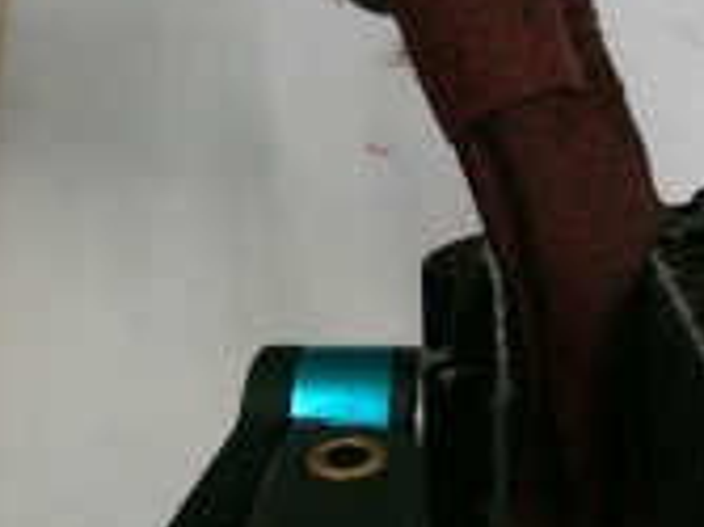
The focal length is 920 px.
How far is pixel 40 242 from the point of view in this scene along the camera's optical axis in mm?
330

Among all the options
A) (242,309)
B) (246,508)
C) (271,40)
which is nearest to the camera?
(246,508)

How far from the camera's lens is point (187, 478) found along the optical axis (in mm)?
263

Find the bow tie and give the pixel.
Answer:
(537, 217)

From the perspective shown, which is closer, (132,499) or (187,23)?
(132,499)

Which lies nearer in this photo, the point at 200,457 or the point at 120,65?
the point at 200,457

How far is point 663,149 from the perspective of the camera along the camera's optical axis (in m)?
0.324

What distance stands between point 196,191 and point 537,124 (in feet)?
0.830

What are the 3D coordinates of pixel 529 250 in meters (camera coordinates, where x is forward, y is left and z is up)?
(0.095, -0.019, 0.001)

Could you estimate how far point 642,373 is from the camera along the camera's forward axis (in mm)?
95

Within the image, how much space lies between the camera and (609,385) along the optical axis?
94 mm

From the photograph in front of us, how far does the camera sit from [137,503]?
26.1 cm

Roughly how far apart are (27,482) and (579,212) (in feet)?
0.721

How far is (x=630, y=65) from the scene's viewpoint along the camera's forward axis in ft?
1.168

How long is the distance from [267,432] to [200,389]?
0.204 meters

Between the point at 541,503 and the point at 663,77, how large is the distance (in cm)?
28.9

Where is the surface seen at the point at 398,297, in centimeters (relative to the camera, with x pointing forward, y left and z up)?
(29.5, -1.6, -1.1)

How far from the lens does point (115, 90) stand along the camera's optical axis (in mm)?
379
